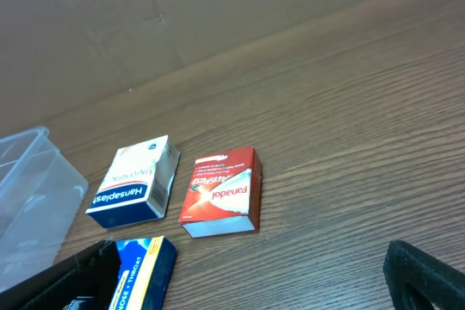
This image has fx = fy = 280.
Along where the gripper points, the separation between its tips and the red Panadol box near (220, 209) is 0.14 m.
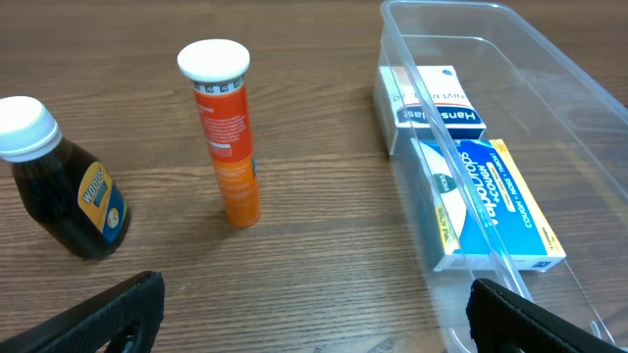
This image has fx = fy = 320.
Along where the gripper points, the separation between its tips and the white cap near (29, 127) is 0.08 m.
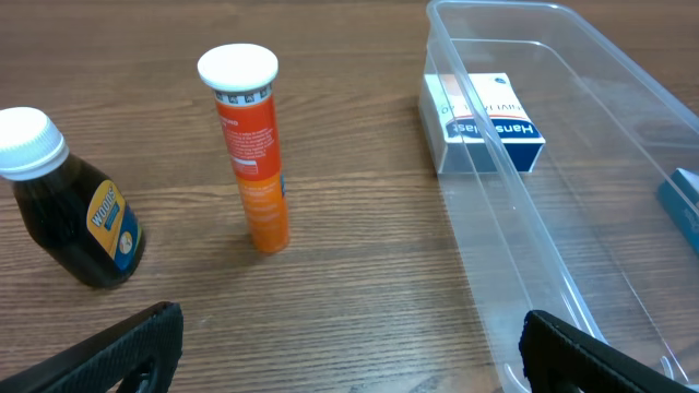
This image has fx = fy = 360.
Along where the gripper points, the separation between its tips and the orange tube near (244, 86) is 0.08 m.
